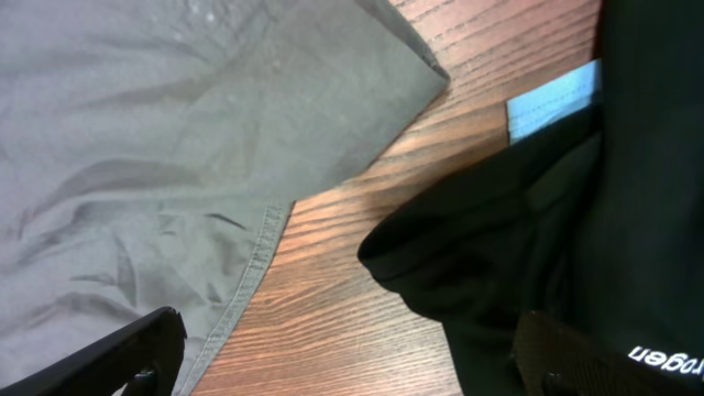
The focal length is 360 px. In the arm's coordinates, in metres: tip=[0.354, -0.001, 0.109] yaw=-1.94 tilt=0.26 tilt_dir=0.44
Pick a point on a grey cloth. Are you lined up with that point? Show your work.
Grey cloth: pixel (194, 110)
Where the gripper would land: (386, 214)
Error right in the image ≈ -0.122 m
Error up in the image ≈ 0.055 m
Image right, in the arm's axes = (cos(yaw), sin(yaw)) = (cos(-1.94), sin(-1.94)) = (-0.361, -0.933)
Image up, in the arm's axes = (-sin(yaw), cos(yaw)) = (0.933, -0.361)
Move = error right × image right + error up × image up = -0.122 × (-0.361, -0.933) + 0.055 × (0.933, -0.361) = (0.095, 0.094) m
New position = tip + move = (0.354, -0.001) + (0.095, 0.094) = (0.449, 0.093) m
Length of the move = √(0.095² + 0.094²) = 0.134 m
Lined up (within 0.02 m)? 0.134 ≥ 0.02, so no
